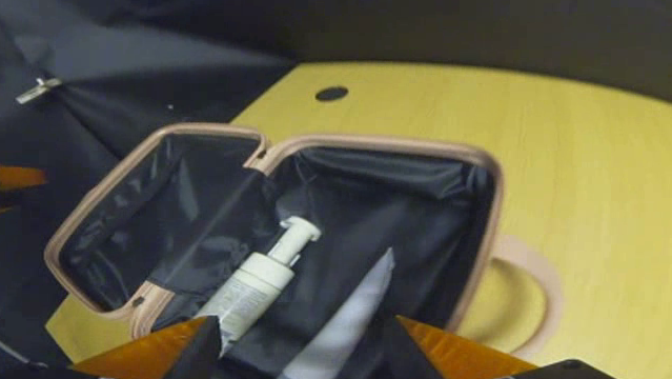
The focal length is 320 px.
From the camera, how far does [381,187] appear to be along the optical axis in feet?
1.051

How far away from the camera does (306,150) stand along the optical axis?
32.7 centimetres

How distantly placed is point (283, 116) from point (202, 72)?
0.223m

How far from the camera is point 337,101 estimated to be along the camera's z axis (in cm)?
48.6

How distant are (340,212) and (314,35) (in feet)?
1.267

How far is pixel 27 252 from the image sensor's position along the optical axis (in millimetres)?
530

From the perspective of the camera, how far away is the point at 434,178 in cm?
28.6

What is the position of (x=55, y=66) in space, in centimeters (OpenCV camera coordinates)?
(-58.9, -33.9, 41.7)

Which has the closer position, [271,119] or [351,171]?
[351,171]

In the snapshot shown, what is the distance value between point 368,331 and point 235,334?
4.48 inches

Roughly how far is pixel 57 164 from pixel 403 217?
0.811 m

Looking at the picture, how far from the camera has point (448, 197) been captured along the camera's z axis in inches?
11.29

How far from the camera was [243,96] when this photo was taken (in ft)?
1.996

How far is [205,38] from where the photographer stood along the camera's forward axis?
475mm

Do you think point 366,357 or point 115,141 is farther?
point 115,141

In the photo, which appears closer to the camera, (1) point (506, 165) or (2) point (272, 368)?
(2) point (272, 368)

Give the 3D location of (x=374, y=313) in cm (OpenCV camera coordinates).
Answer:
(3.5, 11.5, 24.6)

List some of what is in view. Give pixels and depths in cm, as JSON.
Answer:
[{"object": "open suitcase", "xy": [487, 225], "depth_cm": 22.3}, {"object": "pump bottle", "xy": [260, 284], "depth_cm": 25.9}]
